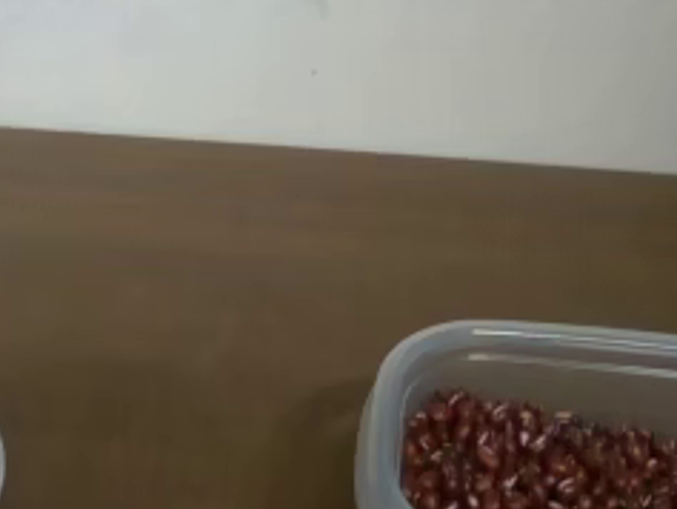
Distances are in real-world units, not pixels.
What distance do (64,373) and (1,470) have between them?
3.33 inches

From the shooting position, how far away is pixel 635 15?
0.572 m

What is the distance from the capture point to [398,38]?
591mm

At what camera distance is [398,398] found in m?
0.279

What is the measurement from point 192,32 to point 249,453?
1.085 feet

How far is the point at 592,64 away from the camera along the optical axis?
1.929ft

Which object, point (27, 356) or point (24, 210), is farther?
point (24, 210)

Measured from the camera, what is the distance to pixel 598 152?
2.019ft

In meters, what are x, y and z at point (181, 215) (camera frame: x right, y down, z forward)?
(-0.092, -0.022, 0.537)

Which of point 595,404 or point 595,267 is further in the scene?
point 595,267

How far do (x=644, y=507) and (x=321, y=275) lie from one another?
23.9cm

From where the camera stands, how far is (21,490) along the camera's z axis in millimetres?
339

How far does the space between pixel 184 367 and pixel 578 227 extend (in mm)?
256

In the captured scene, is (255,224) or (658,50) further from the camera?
(658,50)

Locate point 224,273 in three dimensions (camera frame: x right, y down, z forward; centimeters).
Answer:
(-6.1, 1.0, 48.3)

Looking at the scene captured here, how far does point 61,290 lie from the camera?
0.462 m

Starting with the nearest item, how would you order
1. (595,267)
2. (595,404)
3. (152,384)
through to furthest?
(595,404)
(152,384)
(595,267)

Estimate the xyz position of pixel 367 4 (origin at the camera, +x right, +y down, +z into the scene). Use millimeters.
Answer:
(17, -156, 583)

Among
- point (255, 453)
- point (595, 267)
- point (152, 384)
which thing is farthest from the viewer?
point (595, 267)

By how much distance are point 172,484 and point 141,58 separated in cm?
35.0

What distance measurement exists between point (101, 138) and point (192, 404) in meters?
0.302

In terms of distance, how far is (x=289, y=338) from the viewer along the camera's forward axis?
0.433 m

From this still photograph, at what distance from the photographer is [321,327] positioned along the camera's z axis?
444mm
